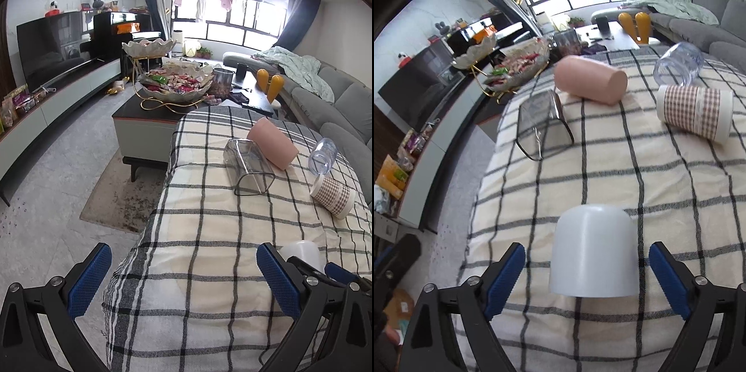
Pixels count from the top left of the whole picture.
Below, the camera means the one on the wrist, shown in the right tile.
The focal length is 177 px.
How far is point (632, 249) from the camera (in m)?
0.120
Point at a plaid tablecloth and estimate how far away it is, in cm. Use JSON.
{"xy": [684, 186], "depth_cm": 16.6}
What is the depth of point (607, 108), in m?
0.247
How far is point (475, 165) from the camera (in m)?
1.119
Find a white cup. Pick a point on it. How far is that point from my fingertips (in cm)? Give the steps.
Where the fingertips would meet: at (588, 245), depth ≈ 12.9 cm
White cup: at (592, 254), depth ≈ 10.7 cm
Ahead = object depth - fingertip depth = 10.7 - 12.9 = -2.2 cm
Right of the fingertips ≈ 0.3 cm
Down from the fingertips ≈ 0.0 cm
Straight-line distance = √(ahead² + right² + down²) = √((-2.2)² + 0.3² + 0.0²) = 2.2 cm
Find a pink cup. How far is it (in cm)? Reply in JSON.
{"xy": [590, 78], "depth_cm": 21.4}
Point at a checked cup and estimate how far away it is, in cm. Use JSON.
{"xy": [695, 112], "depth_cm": 15.0}
